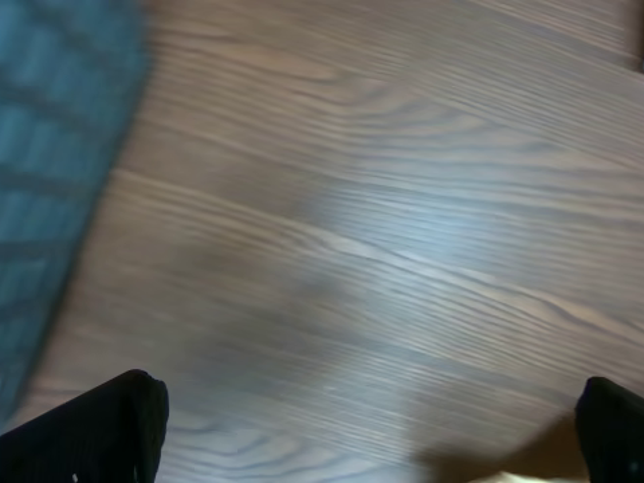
Q: Robot, is the grey lattice basket at pixel 42,58 under 10 cm from your finger tips? Write 1 for yes and 0 for no.
A: 0
